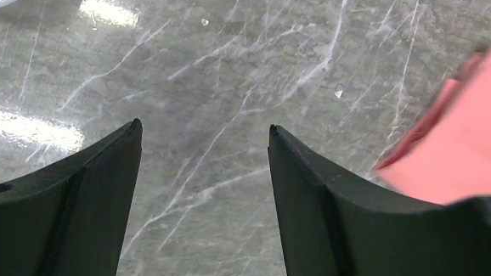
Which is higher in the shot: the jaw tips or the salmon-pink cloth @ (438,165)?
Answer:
The jaw tips.
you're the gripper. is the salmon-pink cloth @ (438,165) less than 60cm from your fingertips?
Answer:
Yes.
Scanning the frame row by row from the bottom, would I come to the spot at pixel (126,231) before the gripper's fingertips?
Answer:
Yes.
